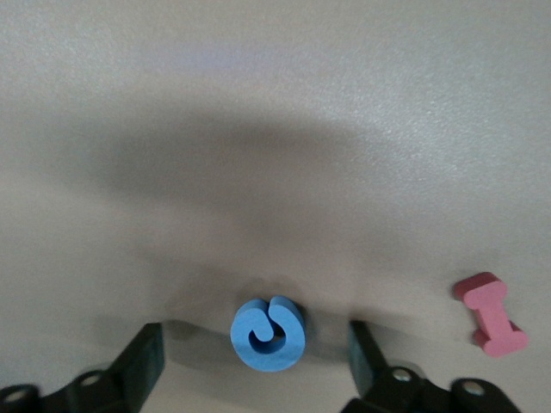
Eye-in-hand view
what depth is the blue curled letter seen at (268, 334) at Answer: 14 cm or so.
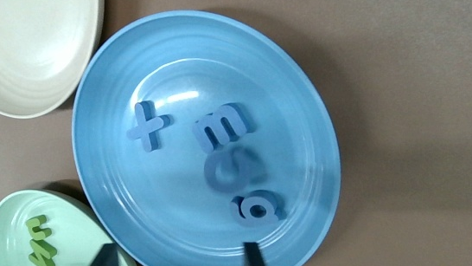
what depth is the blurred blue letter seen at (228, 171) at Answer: 23 cm or so.
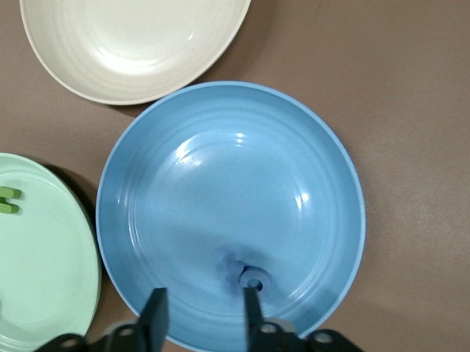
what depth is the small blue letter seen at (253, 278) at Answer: 23 cm or so.
